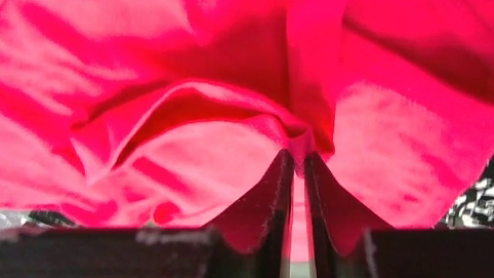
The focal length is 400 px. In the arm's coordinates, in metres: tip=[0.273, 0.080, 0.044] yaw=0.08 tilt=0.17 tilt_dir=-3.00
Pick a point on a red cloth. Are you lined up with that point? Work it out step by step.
Red cloth: pixel (186, 16)
Spot straight below the gripper: (302, 133)
Error right in the image ≈ -0.041 m
Error up in the image ≈ 0.043 m
Image right, in the arm's axes = (cos(yaw), sin(yaw)) = (cos(0.08), sin(0.08)) = (0.997, 0.080)
Image up, in the arm's axes = (-sin(yaw), cos(yaw)) = (-0.080, 0.997)
Move = error right × image right + error up × image up = -0.041 × (0.997, 0.080) + 0.043 × (-0.080, 0.997) = (-0.044, 0.040) m
Goal = tip + move = (0.273, 0.080) + (-0.044, 0.040) = (0.229, 0.120) m
Length of the move = √((-0.044)² + 0.040²) = 0.059 m
Lined up (within 0.02 m)? 0.059 ≥ 0.02, so no
